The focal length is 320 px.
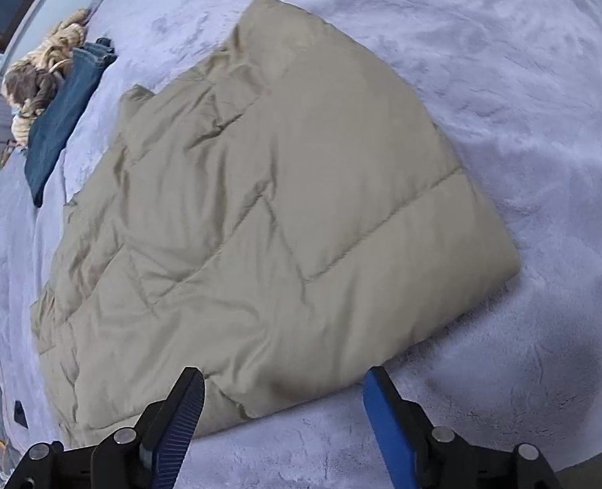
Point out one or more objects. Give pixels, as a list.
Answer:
- bed cover [571,149]

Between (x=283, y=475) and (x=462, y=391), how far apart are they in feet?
0.44

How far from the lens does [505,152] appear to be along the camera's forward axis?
0.15 m

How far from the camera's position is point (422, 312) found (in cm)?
11.2

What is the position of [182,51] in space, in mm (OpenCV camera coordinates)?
(-152, -271, 349)

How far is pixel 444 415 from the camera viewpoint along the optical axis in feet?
0.44

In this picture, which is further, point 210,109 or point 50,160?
point 50,160

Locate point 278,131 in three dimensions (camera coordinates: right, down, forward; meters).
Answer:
(-0.011, -0.057, 0.151)

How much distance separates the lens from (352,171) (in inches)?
4.93

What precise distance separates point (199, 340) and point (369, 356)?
0.09 metres

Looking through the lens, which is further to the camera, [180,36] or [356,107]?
[180,36]

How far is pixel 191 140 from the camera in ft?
0.59

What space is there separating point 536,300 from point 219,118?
0.666 feet

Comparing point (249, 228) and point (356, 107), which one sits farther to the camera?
point (249, 228)

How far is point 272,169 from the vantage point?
0.490 feet

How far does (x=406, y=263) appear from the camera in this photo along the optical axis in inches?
4.37

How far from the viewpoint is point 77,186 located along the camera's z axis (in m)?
0.47

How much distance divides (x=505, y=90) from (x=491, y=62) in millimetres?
27
